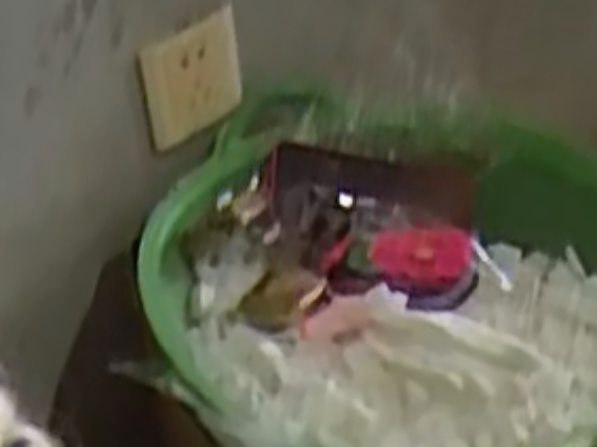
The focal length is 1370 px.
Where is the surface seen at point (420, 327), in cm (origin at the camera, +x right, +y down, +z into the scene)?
(8.2, 7.0, 92.6)

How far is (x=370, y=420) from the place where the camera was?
875 millimetres

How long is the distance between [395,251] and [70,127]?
243 mm

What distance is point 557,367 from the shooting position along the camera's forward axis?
3.149 ft

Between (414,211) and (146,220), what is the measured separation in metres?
0.204

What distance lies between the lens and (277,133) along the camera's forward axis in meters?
1.087

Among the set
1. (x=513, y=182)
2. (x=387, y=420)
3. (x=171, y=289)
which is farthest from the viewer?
(x=513, y=182)

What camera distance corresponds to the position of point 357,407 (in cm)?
87.7

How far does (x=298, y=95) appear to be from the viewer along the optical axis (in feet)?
3.484

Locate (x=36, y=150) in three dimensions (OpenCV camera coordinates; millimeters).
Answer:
(-177, -50, 918)

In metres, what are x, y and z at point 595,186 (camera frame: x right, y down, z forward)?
(0.221, -0.027, 1.049)

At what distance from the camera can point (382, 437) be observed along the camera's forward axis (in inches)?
34.41

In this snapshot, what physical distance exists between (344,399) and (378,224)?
0.168m

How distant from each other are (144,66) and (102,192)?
100mm

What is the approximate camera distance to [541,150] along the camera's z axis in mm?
1055

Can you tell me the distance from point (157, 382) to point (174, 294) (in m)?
0.115

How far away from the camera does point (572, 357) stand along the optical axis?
3.190 feet

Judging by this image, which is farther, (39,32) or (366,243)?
(366,243)

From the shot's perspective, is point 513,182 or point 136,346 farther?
point 513,182

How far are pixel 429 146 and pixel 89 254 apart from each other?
31.2 centimetres

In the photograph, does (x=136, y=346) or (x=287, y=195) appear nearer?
(x=136, y=346)

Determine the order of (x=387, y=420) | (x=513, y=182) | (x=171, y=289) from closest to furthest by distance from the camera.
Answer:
(x=387, y=420)
(x=171, y=289)
(x=513, y=182)

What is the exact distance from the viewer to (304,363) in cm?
92.9
